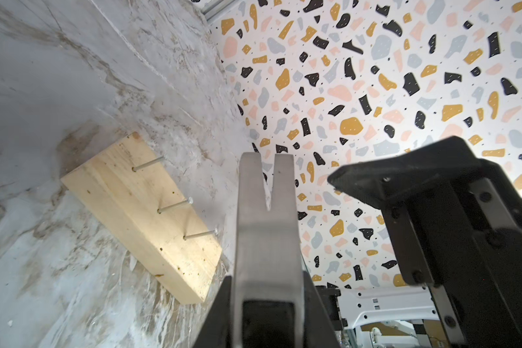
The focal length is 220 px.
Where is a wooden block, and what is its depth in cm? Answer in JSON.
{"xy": [123, 195], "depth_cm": 22.0}
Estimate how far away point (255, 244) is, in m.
0.075
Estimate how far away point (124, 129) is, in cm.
28.7
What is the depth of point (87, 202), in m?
0.217
